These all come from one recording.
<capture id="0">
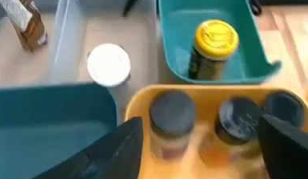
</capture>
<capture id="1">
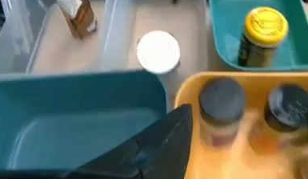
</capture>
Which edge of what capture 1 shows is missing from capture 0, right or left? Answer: Left
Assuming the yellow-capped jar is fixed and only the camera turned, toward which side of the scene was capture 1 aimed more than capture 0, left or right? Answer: Left
